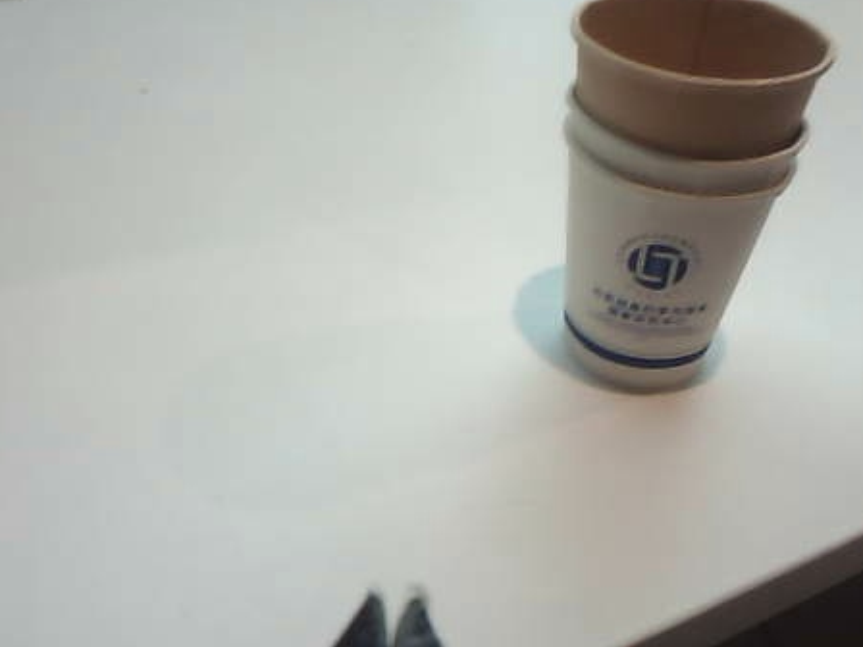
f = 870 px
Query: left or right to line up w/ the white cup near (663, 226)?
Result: Right.
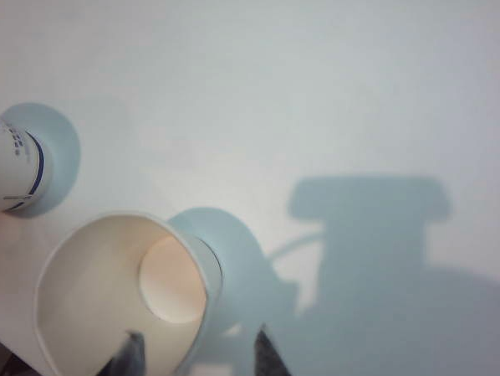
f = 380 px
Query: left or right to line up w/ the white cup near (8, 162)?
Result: Left.
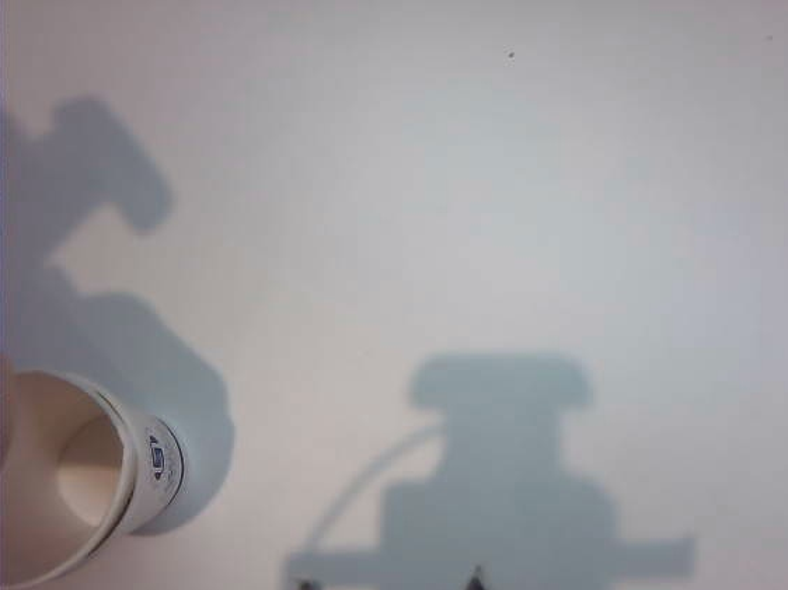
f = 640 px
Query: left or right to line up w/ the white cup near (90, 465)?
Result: Left.
